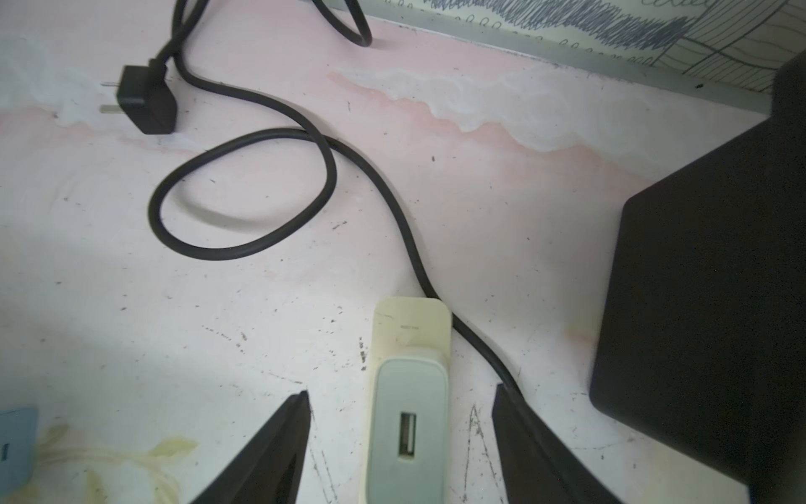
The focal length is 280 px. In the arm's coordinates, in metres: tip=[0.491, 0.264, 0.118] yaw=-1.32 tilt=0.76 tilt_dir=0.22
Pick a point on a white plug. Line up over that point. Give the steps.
White plug: pixel (411, 427)
Where the gripper would land: (400, 407)
Gap right in the picture ≈ 0.004 m
Gap up in the picture ≈ -0.006 m
Picture right, in the arm's axes = (cos(yaw), sin(yaw)) = (cos(-1.32), sin(-1.32)) = (0.248, -0.969)
Picture up, in the arm's axes = (-sin(yaw), cos(yaw)) = (0.969, 0.248)
Move = gap right × picture right + gap up × picture up = 0.004 × (0.248, -0.969) + (-0.006) × (0.969, 0.248) = (-0.005, -0.005) m
Goal = tip + move = (0.491, 0.264) + (-0.005, -0.005) = (0.486, 0.259) m
Distance to move = √((-0.005)² + (-0.005)²) = 0.007 m
Lined up before moving (within 0.02 m)? 0.007 < 0.02, so yes
